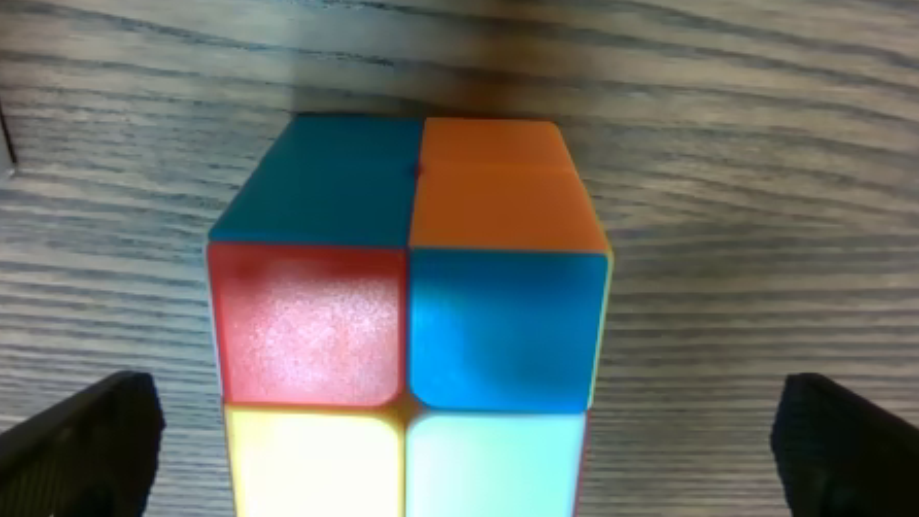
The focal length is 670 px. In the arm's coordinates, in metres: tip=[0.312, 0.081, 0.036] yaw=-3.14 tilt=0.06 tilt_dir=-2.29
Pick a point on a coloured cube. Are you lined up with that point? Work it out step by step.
Coloured cube: at (411, 252)
Going straight down, the gripper lands at: (456, 413)
Gap right in the image: about -0.006 m
Gap up in the image: about 0.028 m
Image right, in the arm's axes = (cos(yaw), sin(yaw)) = (cos(-3.14), sin(-3.14)) = (-1.000, -0.002)
Image up, in the arm's axes = (-sin(yaw), cos(yaw)) = (0.002, -1.000)
Move = gap right * image right + gap up * image up = -0.006 * (-1.000, -0.002) + 0.028 * (0.002, -1.000) = (0.006, -0.028) m
Goal = tip + move = (0.312, 0.081) + (0.006, -0.028) = (0.318, 0.053) m
Length of the move = sqrt(0.006^2 + (-0.028)^2) = 0.029 m
Lined up (within 0.02 m)? 0.029 >= 0.02, so no
